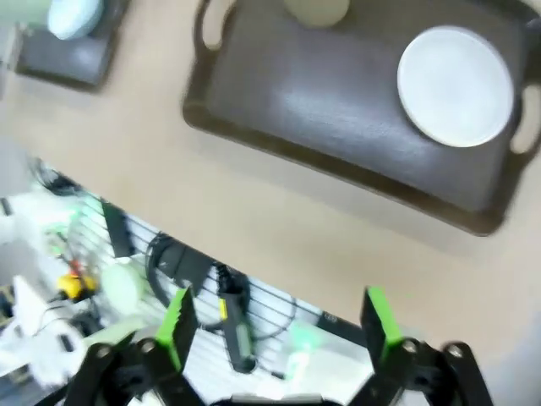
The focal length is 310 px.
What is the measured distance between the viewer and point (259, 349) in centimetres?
58.0

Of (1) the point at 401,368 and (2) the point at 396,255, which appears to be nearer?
(1) the point at 401,368

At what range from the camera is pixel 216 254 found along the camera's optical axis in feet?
1.32

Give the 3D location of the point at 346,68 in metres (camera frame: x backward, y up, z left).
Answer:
(-0.303, 0.153, -0.080)

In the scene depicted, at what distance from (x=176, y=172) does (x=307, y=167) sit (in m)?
0.19

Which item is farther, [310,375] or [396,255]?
[310,375]

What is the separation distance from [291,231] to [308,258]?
38mm

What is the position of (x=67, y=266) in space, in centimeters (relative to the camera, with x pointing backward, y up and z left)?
(-71.6, -15.6, 57.2)

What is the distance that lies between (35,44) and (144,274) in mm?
588

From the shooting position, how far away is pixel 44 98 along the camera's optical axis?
0.47 m

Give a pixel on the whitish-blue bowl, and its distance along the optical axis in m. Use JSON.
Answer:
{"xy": [454, 85], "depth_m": 0.264}

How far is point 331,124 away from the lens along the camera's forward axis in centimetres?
32.0

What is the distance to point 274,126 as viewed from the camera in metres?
0.34

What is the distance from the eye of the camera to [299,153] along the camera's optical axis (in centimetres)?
32.5

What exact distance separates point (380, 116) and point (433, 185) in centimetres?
9.3

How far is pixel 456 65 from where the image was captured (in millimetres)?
258

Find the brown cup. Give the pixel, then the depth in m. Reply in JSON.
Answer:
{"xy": [317, 11], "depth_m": 0.294}

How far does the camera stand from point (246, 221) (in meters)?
0.38

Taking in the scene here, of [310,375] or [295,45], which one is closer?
[295,45]
